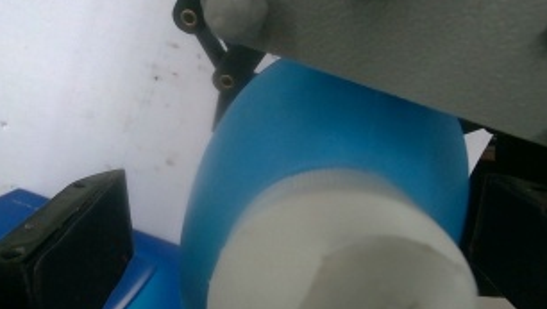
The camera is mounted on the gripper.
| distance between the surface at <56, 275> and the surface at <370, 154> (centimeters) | 7.1 |
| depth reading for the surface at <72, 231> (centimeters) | 8.4 |
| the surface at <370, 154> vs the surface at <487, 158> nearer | surface at <370, 154> |
